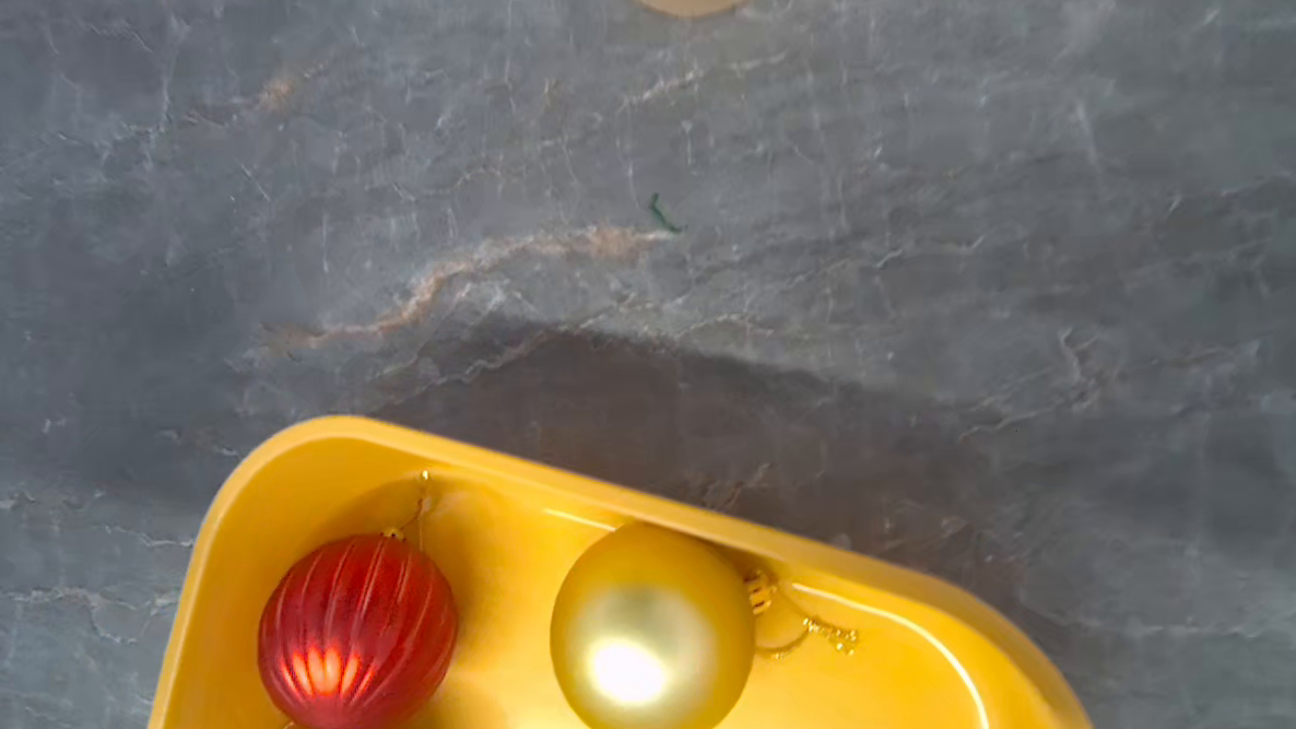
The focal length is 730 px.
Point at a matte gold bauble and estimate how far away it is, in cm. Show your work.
Position in the image: (652, 607)
Endpoints: (556, 602), (747, 679)
Span in the image = sqrt((747 - 556)**2 + (679 - 602)**2) = 206 px
Physical span ~ 5.5 cm
Distance = focal length * physical span / span in the image = 730 * 5.5 / 206 = 19.5 cm
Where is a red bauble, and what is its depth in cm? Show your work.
Position in the image: (362, 616)
Endpoints: (283, 580), (431, 692)
Span in the image = sqrt((431 - 283)**2 + (692 - 580)**2) = 186 px
Physical span ~ 5.4 cm
Distance = focal length * physical span / span in the image = 730 * 5.4 / 186 = 21.2 cm
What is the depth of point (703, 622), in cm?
19.1
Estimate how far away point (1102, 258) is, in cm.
21.9
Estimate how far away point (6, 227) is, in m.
0.343
